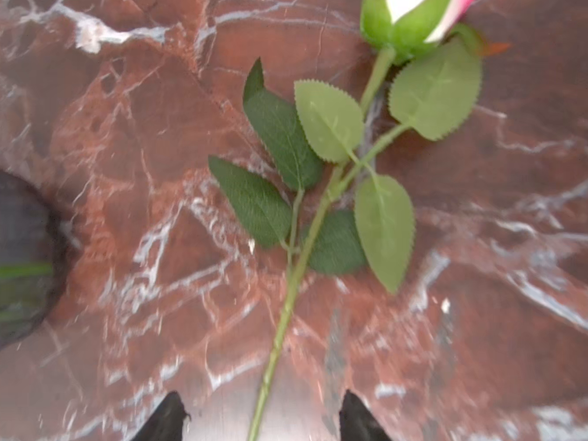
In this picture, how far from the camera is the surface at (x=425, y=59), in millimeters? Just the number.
152
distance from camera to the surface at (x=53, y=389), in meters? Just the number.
0.165
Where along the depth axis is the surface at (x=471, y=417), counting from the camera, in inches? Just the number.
6.0
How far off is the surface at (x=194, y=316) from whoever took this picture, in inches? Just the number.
6.4
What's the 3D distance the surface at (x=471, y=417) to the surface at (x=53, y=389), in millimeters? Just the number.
239
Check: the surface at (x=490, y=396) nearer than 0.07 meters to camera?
nope
